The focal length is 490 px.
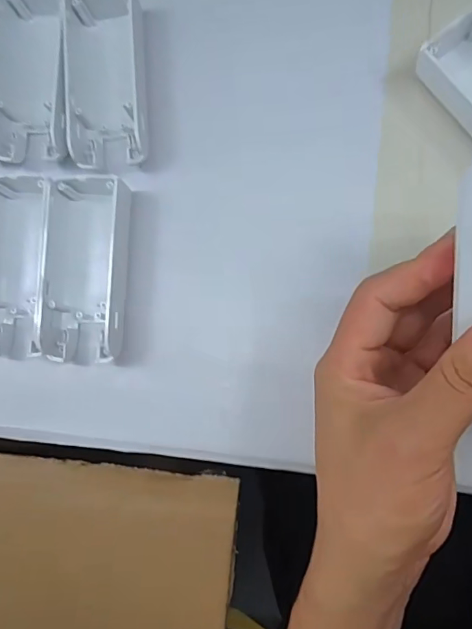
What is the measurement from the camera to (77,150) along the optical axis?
30.6 cm

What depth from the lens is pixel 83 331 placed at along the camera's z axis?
1.015ft

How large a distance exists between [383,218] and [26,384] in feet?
0.78

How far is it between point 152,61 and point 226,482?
0.27 meters

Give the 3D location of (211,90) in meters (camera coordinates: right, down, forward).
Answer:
(-0.015, -0.143, 0.319)

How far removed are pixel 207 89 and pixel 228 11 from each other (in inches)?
2.10

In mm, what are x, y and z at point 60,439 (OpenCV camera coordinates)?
(-108, 77, 301)

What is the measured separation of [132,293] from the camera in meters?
0.30

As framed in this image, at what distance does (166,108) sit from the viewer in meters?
0.32

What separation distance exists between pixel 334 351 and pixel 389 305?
0.101ft

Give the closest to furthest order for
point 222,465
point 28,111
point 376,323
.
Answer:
point 376,323 < point 222,465 < point 28,111

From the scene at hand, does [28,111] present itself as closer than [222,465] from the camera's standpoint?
No

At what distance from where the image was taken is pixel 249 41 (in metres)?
0.32

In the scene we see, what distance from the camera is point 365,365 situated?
210 millimetres

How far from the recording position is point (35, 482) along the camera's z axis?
0.30m

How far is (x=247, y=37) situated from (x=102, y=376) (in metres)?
0.23

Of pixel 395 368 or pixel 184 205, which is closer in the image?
pixel 395 368

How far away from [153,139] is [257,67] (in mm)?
81

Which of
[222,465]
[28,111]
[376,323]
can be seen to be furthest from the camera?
[28,111]

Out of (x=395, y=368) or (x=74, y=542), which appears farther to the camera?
(x=74, y=542)

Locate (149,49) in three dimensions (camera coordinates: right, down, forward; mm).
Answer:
(-56, -170, 323)

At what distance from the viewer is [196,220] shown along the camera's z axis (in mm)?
312

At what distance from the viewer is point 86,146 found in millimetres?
310
